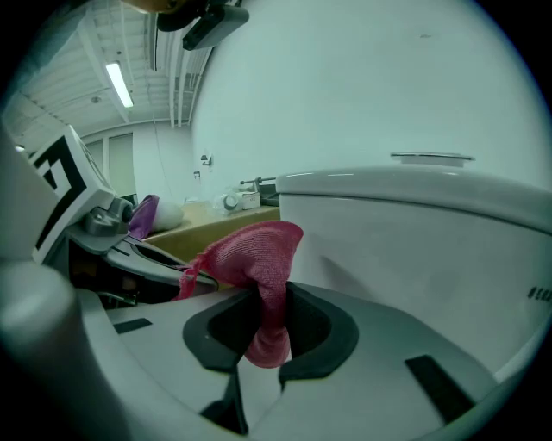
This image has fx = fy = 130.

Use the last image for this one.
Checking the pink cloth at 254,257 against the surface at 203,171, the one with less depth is the pink cloth at 254,257.
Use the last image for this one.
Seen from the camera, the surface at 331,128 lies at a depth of 28.3 centimeters.
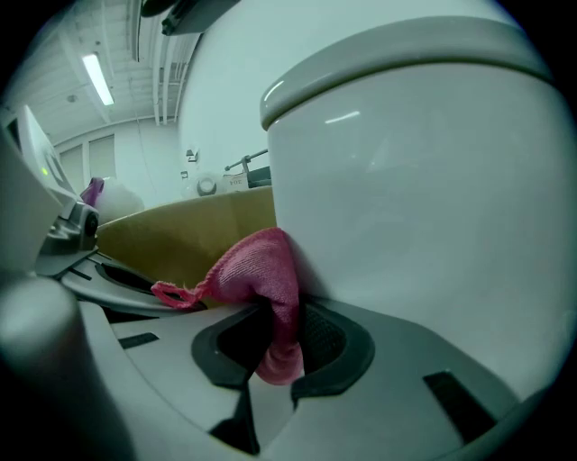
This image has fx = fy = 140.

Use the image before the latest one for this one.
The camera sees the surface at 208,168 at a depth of 147.0 centimeters.
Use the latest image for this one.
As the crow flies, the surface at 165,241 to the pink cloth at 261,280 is 13.6 centimeters.
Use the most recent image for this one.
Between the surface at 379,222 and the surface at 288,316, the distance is 8.0 centimeters.
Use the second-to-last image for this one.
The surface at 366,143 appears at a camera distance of 22.9 centimeters.
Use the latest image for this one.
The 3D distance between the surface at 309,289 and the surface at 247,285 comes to 4.9 centimeters.
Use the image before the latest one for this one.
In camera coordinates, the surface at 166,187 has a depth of 265.0 centimeters.
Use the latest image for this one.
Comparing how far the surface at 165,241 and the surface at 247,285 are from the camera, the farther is the surface at 165,241.
